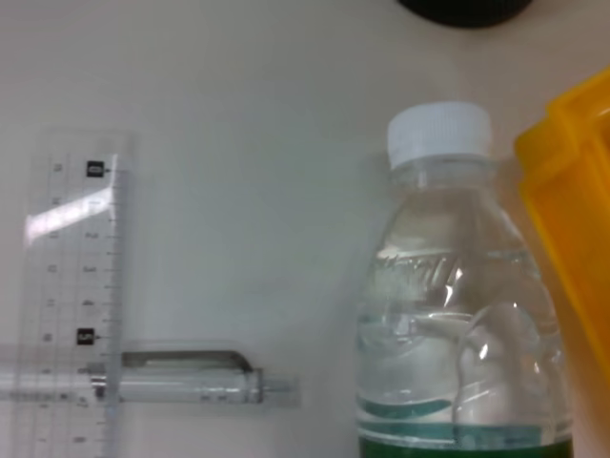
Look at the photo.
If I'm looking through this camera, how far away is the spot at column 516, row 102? About 0.226 metres
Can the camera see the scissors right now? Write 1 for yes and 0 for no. 0
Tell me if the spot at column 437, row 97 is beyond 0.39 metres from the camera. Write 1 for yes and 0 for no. 0
